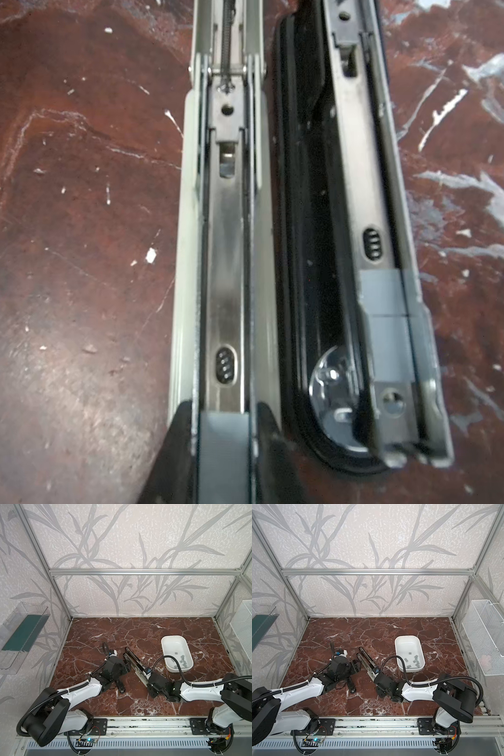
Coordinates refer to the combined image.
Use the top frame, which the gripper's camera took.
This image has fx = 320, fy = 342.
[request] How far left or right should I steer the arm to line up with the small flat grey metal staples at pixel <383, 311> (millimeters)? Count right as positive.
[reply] 44
